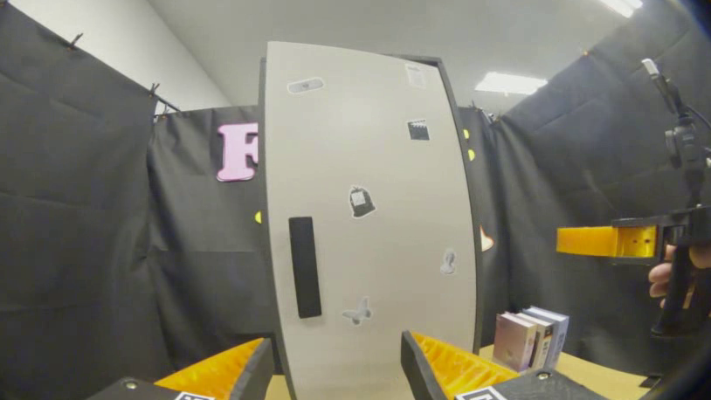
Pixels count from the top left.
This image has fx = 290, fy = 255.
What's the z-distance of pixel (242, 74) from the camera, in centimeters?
282 centimeters
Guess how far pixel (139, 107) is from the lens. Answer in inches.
41 inches
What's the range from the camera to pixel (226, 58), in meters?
2.47 meters
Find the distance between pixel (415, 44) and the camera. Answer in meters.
2.47 meters
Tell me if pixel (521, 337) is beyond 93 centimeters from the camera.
no
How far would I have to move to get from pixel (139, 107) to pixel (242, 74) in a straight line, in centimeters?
215 centimeters
